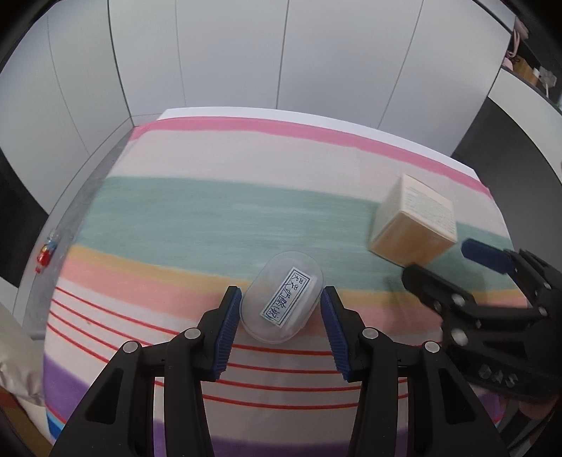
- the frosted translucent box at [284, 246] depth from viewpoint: not in view
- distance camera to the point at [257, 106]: 86.6 centimeters
